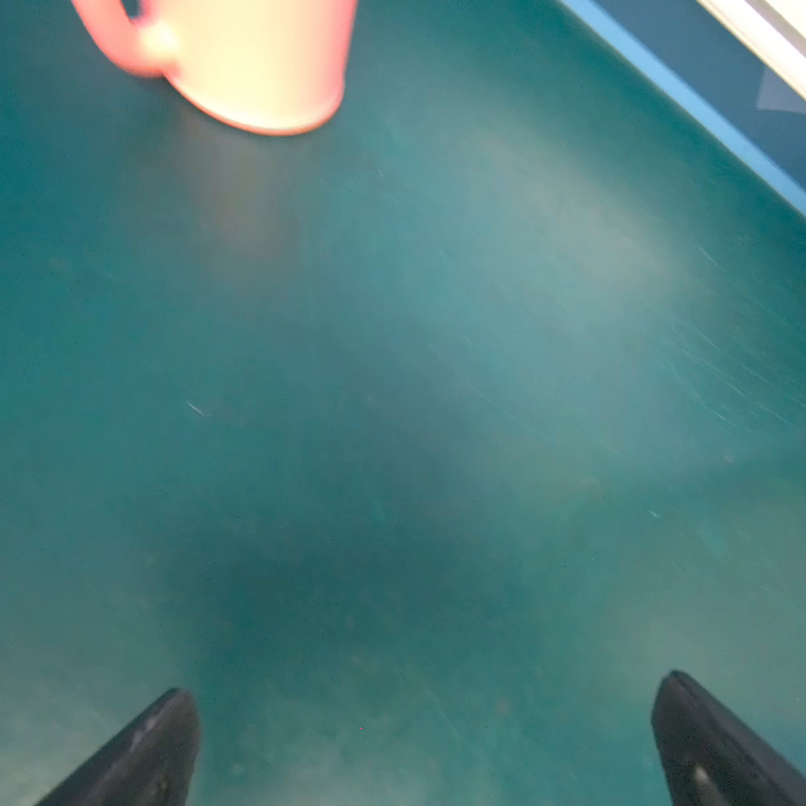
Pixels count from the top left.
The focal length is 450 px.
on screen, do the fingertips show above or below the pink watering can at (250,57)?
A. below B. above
A
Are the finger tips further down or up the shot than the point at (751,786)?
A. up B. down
A
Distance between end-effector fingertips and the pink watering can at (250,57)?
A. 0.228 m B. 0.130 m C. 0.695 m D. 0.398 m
A
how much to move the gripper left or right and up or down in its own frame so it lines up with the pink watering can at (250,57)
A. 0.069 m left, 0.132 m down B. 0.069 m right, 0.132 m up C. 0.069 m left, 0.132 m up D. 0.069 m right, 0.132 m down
C
